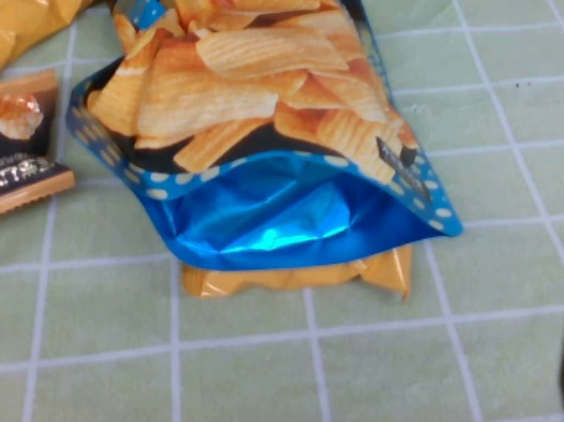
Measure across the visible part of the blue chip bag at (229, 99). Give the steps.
True span ≈ 12.1 cm
Endpoints: (76, 87), (398, 114)
Apparent span = √((398 − 76)² + (114 − 87)²) = 323 px
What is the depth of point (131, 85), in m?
0.32
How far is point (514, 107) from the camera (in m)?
0.40
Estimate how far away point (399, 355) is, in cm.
31.0
